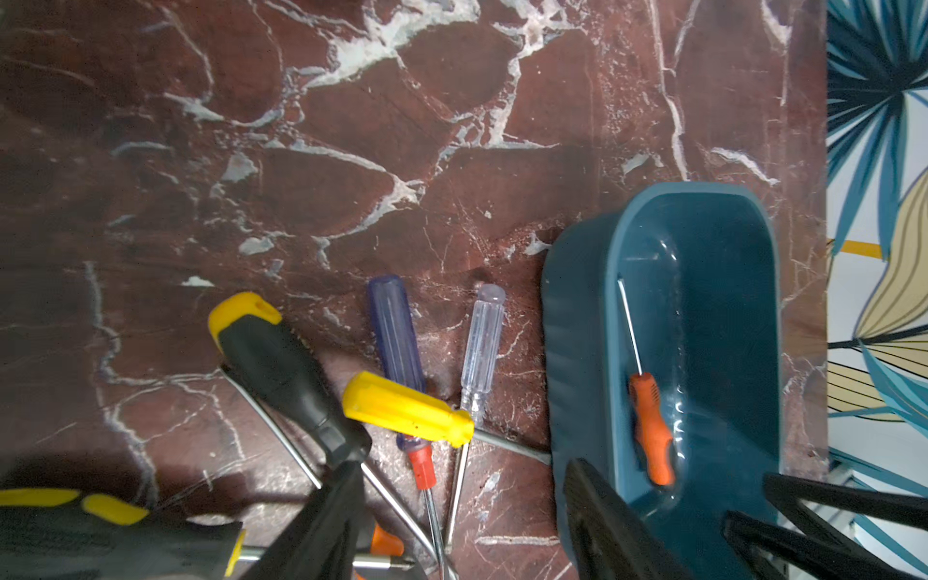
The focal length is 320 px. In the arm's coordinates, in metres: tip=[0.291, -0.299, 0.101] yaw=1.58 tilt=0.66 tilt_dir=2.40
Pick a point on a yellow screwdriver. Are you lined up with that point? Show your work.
Yellow screwdriver: pixel (382, 403)
Going straight down, the gripper lands at: (409, 413)
Error right in the image ≈ -0.012 m
Error up in the image ≈ 0.007 m
Image right, in the arm's axes = (cos(yaw), sin(yaw)) = (cos(1.58), sin(1.58)) = (-0.009, 1.000)
Image up, in the arm's axes = (-sin(yaw), cos(yaw)) = (-1.000, -0.009)
Move = error right * image right + error up * image up = -0.012 * (-0.009, 1.000) + 0.007 * (-1.000, -0.009) = (-0.007, -0.012) m
New position = tip + move = (0.291, -0.299) + (-0.007, -0.012) = (0.284, -0.311) m
Length of the move = sqrt((-0.007)^2 + (-0.012)^2) = 0.014 m
Lined up (within 0.02 m)? 0.014 < 0.02, so yes
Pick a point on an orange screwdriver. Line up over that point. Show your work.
Orange screwdriver: pixel (652, 433)
Going straight down, the gripper lands at: (409, 413)
Error right in the image ≈ 0.185 m
Error up in the image ≈ -0.049 m
Image right, in the arm's axes = (cos(yaw), sin(yaw)) = (cos(1.58), sin(1.58)) = (-0.009, 1.000)
Image up, in the arm's axes = (-sin(yaw), cos(yaw)) = (-1.000, -0.009)
Move = error right * image right + error up * image up = 0.185 * (-0.009, 1.000) + (-0.049) * (-1.000, -0.009) = (0.047, 0.185) m
New position = tip + move = (0.291, -0.299) + (0.047, 0.185) = (0.338, -0.114) m
Length of the move = sqrt(0.047^2 + 0.185^2) = 0.191 m
Lined up to begin with (within 0.02 m)? 0.191 >= 0.02, so no
